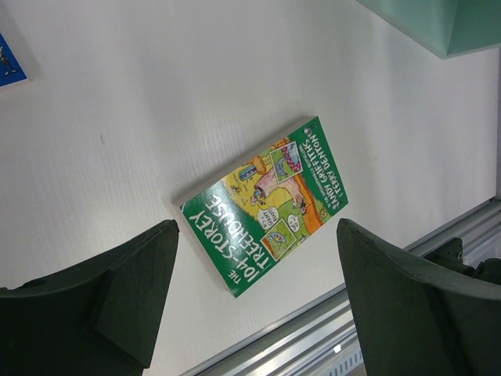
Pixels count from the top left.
In the image, which direction should the green book located at [251, 215] be nudged to increase its distance from the blue book located at [14, 76], left or right?
=> right
If the photo were cut along a vertical line running between the blue book located at [14, 76] and the green book located at [251, 215], which piece would hold the green book located at [251, 215], the left or right one?
=> right
If they were exactly equal in size, which would fill more of the frame: the blue book located at [14, 76] or the green book located at [251, 215]?
=> the blue book
If the robot must leave behind whichever item appears nearer the bottom of the photo, which of the green book located at [251, 215] or the blue book located at [14, 76] does it take?
=> the blue book
Suppose the green book located at [251, 215] were placed in the blue book located at [14, 76]'s spot. Would it appear smaller in the camera image than it does now?
=> no
